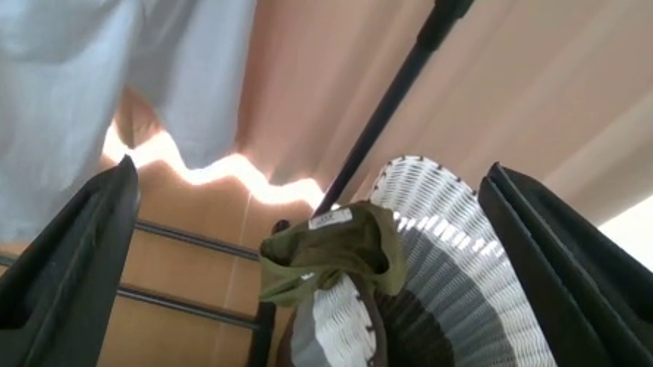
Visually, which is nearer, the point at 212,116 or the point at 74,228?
the point at 74,228

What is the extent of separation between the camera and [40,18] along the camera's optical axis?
1.659 ft

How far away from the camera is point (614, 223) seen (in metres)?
1.085

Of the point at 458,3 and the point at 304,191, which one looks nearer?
the point at 458,3

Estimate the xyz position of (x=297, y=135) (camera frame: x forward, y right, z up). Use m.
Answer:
(1.104, -0.070, 0.109)

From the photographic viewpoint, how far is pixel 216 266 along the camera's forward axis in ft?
3.301

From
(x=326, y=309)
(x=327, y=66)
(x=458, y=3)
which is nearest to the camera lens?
(x=458, y=3)

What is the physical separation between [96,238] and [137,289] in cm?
89.7

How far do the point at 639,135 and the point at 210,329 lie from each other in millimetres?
889

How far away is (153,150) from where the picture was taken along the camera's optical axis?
1.090 m

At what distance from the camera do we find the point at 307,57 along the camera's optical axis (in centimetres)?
92.5

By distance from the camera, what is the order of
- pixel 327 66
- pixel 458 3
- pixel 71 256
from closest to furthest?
pixel 71 256 < pixel 458 3 < pixel 327 66

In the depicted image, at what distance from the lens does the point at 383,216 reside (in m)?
0.620

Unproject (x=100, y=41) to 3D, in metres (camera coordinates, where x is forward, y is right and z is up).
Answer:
(0.596, -0.293, 0.184)

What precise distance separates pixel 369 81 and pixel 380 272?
47.8cm

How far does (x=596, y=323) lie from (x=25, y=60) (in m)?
0.627

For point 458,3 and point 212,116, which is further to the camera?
point 212,116

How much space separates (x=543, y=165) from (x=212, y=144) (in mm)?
688

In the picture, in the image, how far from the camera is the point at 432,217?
86.2 centimetres

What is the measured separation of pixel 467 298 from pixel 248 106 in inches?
22.94

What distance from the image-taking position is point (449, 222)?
84.1cm

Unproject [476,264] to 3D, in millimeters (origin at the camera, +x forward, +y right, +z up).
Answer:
(814, 246, -136)

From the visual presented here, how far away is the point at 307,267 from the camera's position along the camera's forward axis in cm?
61.4
